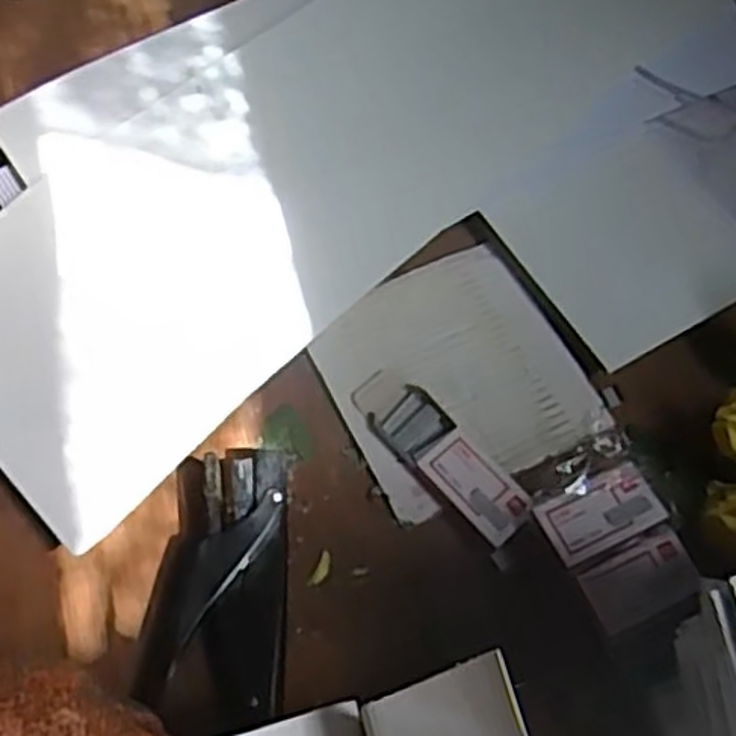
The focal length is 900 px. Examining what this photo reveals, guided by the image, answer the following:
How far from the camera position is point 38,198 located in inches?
23.38

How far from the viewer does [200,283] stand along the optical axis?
56.8 cm

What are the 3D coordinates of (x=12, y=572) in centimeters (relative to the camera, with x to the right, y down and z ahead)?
(-21.0, 12.0, 53.7)

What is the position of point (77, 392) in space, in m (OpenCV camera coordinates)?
(-0.177, 0.014, 0.549)

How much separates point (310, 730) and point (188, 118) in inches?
16.27

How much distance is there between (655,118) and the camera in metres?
0.679

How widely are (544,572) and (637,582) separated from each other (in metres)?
0.050

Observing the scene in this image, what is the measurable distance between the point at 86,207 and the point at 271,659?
316 millimetres

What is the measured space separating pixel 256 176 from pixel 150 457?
201mm

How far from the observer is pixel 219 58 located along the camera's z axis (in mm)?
651

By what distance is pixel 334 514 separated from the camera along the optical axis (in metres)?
0.548

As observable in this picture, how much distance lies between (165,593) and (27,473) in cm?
10.8

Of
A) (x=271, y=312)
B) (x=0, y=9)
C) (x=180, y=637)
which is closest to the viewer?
(x=180, y=637)

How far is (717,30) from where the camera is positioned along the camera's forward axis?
0.704 m

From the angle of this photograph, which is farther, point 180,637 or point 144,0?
point 144,0

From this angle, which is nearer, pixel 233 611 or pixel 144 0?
pixel 233 611

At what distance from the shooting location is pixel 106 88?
64.1 centimetres

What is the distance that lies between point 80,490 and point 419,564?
0.201 meters

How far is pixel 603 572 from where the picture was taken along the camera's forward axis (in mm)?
517

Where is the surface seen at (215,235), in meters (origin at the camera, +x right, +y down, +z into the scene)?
(-0.099, -0.086, 0.578)

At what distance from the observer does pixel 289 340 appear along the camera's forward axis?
540mm

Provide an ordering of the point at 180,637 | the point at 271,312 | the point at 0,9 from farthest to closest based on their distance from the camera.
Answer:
the point at 0,9, the point at 271,312, the point at 180,637

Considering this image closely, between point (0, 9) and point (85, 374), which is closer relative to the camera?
point (85, 374)
